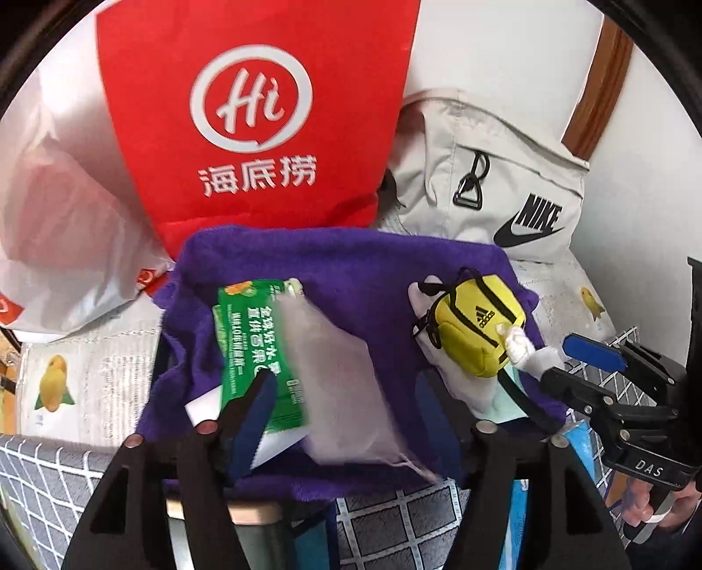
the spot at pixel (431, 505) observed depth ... 157 mm
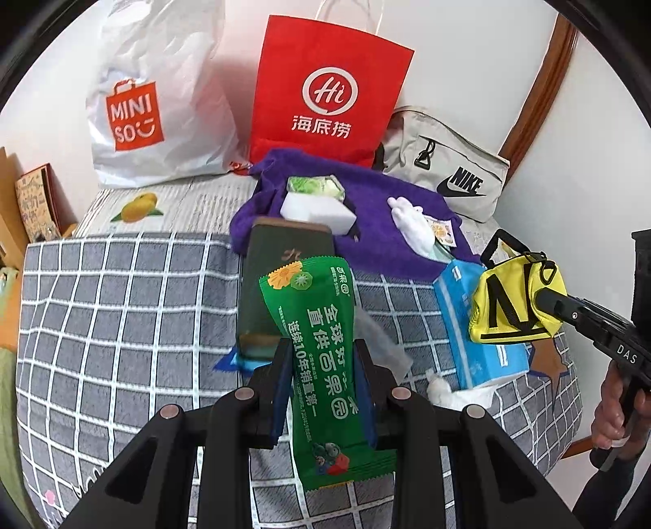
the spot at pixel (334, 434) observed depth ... 100 mm
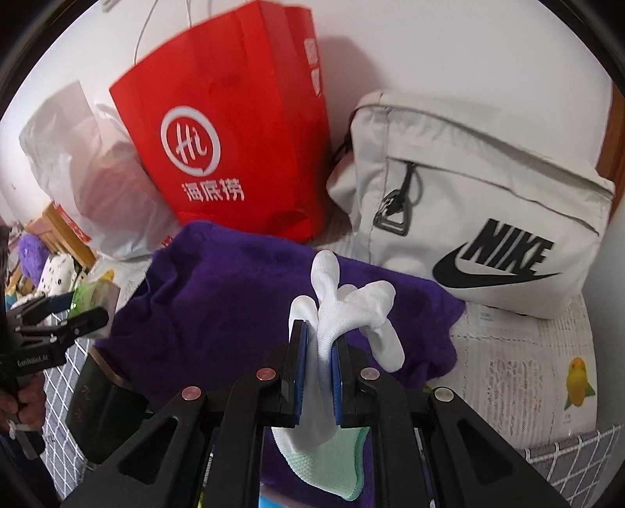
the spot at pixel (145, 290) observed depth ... 252 mm
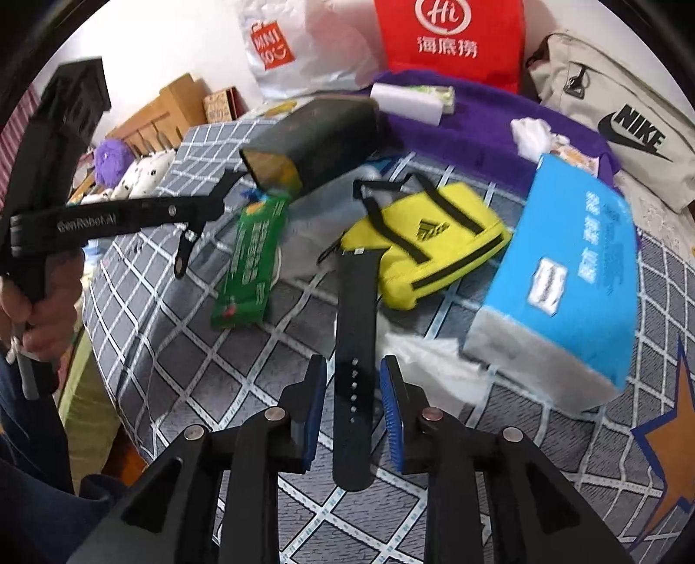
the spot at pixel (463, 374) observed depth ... 133 mm
